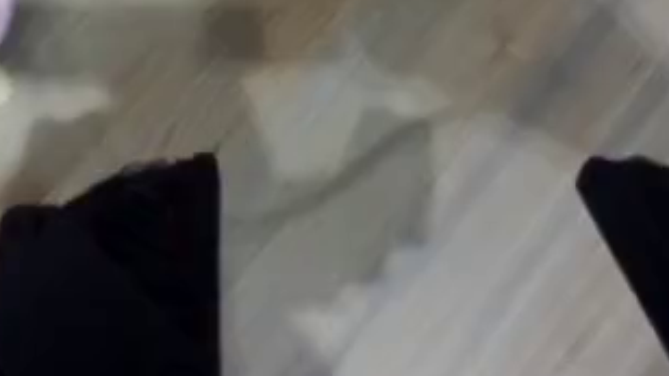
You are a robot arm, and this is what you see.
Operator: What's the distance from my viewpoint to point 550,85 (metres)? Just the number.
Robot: 0.411
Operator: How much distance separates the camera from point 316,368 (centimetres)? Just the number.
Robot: 38.2
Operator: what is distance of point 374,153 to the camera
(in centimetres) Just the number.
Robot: 38.3
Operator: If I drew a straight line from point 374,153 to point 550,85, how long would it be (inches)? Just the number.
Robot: 3.9
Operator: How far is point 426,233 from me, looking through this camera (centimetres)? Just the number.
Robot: 39.5
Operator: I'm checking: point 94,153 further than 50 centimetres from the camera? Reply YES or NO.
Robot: NO.
